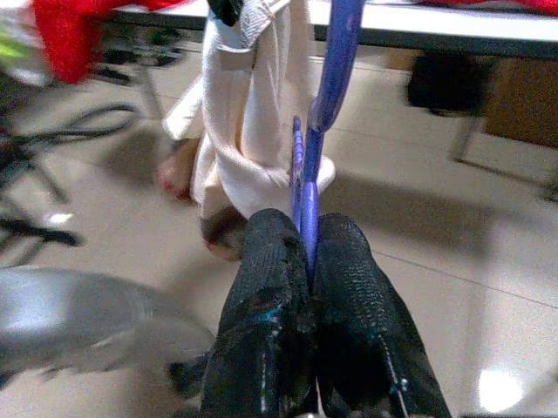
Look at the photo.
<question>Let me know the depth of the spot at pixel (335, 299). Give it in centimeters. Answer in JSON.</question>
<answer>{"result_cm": 6.3}</answer>
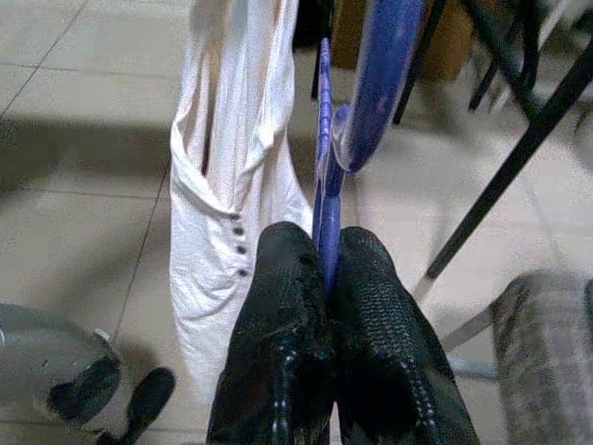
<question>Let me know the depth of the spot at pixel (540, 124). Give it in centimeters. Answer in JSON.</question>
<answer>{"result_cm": 60.7}</answer>
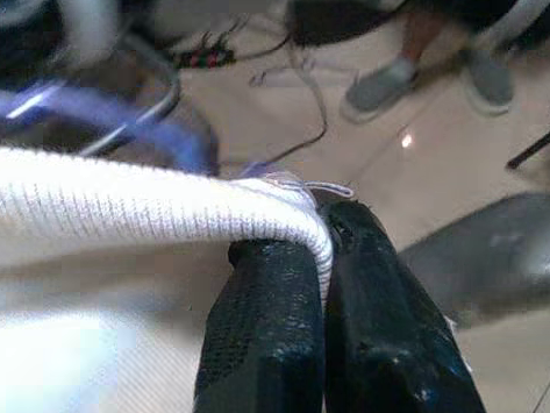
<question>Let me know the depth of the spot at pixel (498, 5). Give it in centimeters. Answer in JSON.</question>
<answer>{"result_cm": 18.7}</answer>
